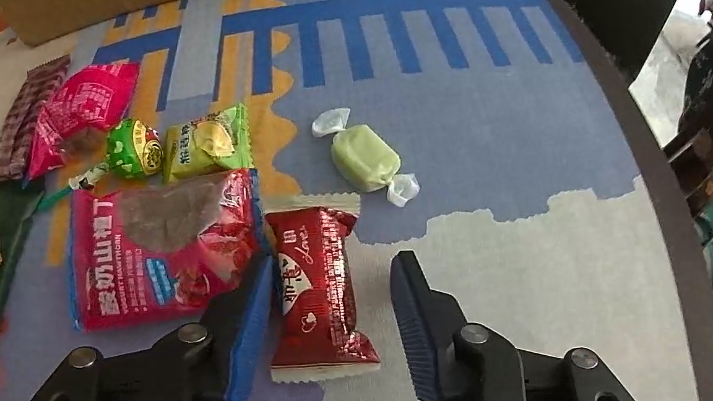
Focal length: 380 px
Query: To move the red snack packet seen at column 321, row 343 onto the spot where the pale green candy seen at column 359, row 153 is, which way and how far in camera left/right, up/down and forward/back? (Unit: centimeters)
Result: 1.3 centimeters to the right, 5.8 centimeters up, 3.6 centimeters forward
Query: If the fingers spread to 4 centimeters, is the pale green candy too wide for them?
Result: no
